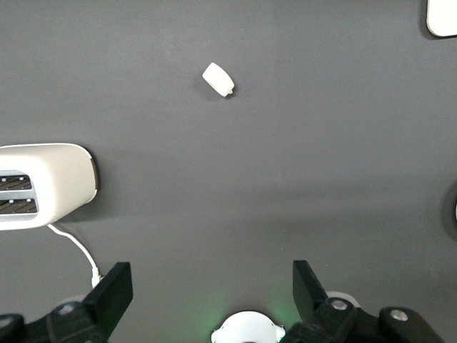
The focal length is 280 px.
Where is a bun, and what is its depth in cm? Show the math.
Pixel: (219, 80)
Opposite edges: (207, 68), (232, 93)
Apparent span = sqrt((232 - 207)**2 + (93 - 68)**2) = 35 px
Physical span ~ 6.8 cm
Depth = focal length * physical span / apparent span = 280 * 6.8 / 35 = 54.4 cm
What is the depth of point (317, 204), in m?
0.629
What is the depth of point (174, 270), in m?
0.673
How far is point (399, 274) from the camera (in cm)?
66.8
